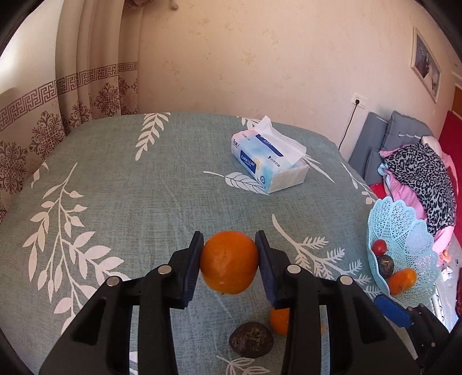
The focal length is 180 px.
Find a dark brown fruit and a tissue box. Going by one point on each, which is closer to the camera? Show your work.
Dark brown fruit: at (251, 340), depth ≈ 11.2 cm
Tissue box: at (270, 155), depth ≈ 27.6 cm
Compare the depths: 11.2 < 27.6
Answer: dark brown fruit
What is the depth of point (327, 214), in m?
0.268
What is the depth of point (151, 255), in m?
0.178
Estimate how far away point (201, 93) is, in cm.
89.6
